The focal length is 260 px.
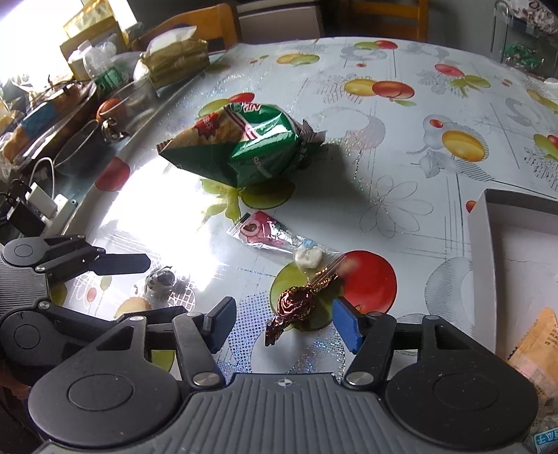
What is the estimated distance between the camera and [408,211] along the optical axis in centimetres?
20.3

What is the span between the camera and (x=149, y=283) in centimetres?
20.5

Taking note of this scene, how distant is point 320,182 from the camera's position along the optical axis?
0.239 m

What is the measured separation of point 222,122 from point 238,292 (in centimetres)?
14.2

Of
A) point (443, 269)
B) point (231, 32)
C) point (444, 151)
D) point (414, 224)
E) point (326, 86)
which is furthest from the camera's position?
point (231, 32)

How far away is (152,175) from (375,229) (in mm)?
281

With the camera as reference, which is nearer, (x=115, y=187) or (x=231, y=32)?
(x=115, y=187)

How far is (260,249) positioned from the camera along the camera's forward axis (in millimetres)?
216

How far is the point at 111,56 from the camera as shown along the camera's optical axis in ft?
1.500

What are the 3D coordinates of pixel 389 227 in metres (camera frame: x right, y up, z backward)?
(0.085, 0.010, -0.200)

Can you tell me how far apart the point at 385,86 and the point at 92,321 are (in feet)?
1.388

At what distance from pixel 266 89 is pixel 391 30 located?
1.059 meters

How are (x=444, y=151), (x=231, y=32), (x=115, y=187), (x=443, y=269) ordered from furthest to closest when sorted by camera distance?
(x=231, y=32), (x=115, y=187), (x=444, y=151), (x=443, y=269)

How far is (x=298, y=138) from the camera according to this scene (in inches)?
6.51

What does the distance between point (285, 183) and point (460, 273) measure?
177 mm

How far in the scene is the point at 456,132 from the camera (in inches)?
9.40

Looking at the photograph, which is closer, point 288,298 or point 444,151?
point 288,298

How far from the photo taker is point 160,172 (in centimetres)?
30.6

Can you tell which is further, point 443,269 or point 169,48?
point 169,48

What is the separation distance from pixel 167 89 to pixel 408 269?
0.564 metres

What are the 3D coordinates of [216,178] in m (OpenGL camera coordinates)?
(-0.061, 0.055, -0.222)

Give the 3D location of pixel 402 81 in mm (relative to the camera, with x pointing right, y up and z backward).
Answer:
(178, 239, -312)

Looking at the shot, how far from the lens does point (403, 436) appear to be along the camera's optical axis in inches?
1.44
